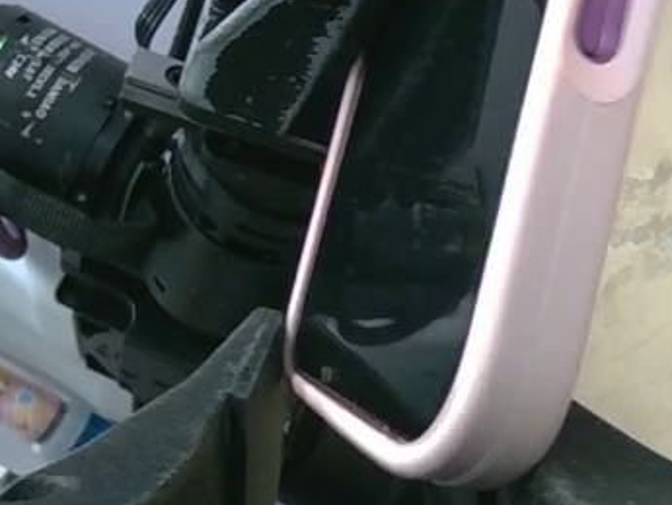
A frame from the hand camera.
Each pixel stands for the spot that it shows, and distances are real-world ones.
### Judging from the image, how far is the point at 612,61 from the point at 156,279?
I get 20.4 centimetres.

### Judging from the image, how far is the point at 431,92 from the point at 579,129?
I get 4.2 centimetres.

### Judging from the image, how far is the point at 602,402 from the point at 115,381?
I get 20.8 centimetres.

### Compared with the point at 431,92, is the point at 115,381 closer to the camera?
No.

